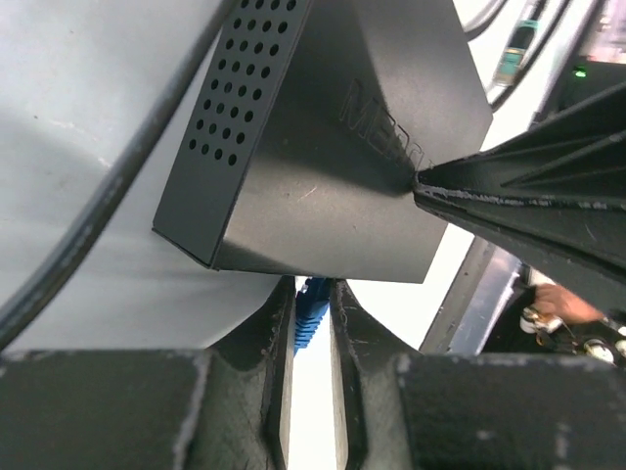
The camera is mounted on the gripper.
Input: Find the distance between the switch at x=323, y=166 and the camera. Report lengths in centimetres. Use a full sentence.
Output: Seen from the camera, the switch at x=323, y=166 lies at a depth of 10.3 cm.
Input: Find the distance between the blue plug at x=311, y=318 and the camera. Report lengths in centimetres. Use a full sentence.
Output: Seen from the camera, the blue plug at x=311, y=318 lies at a depth of 14.9 cm.
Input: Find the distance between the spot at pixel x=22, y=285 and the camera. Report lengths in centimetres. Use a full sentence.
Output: Seen from the camera, the spot at pixel x=22, y=285 lies at a depth of 7.9 cm.
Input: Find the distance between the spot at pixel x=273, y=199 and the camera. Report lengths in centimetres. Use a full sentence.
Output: Seen from the camera, the spot at pixel x=273, y=199 lies at a depth of 9.3 cm.
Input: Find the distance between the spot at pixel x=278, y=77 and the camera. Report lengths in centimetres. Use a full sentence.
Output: Seen from the camera, the spot at pixel x=278, y=77 lies at a depth of 8.1 cm.
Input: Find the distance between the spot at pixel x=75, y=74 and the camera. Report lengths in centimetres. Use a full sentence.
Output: Seen from the camera, the spot at pixel x=75, y=74 lies at a depth of 7.3 cm.
